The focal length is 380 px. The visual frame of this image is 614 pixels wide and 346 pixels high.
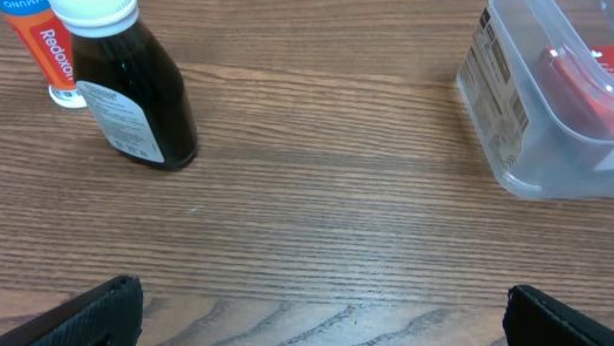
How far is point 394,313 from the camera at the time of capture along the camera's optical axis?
190mm

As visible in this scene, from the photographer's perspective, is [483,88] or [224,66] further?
[224,66]

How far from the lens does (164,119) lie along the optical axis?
0.614 feet

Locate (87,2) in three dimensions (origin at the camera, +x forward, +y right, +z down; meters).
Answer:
(0.138, -0.079, -0.061)

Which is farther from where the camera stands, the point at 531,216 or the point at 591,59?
the point at 531,216

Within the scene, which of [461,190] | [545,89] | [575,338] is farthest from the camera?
[461,190]

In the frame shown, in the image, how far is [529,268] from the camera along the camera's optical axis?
0.206 metres

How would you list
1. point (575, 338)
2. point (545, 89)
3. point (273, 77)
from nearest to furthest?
point (575, 338), point (545, 89), point (273, 77)

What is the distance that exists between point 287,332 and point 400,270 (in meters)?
0.066

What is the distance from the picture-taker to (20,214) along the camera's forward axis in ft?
0.674

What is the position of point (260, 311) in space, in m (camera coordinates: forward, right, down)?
(0.187, -0.022, 0.067)

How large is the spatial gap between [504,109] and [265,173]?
14.4 centimetres

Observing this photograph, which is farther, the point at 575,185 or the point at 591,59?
the point at 575,185

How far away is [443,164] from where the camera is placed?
0.239 meters

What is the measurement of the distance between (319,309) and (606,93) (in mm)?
157

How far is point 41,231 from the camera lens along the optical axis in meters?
0.201

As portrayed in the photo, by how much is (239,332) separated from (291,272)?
0.122ft

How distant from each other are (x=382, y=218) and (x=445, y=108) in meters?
0.103

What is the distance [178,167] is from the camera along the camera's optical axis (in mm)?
222

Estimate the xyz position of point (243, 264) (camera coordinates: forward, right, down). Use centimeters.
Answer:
(19.8, -3.3, 4.7)

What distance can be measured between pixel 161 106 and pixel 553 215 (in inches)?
9.09

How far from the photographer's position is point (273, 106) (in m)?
0.256

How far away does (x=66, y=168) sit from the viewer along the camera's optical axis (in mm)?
221
